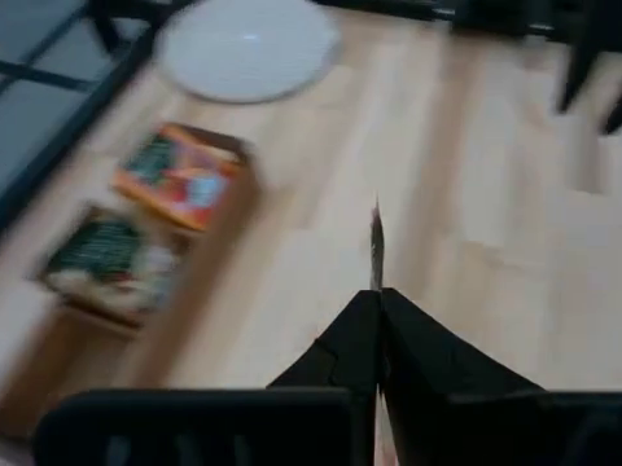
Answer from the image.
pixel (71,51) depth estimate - 77.0 inches.
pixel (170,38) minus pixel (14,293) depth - 5.9 inches.
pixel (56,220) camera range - 15.0 inches.
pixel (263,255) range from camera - 13.7 inches.
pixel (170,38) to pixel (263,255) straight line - 12.2 inches.
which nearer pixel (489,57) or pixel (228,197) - Pixel (228,197).
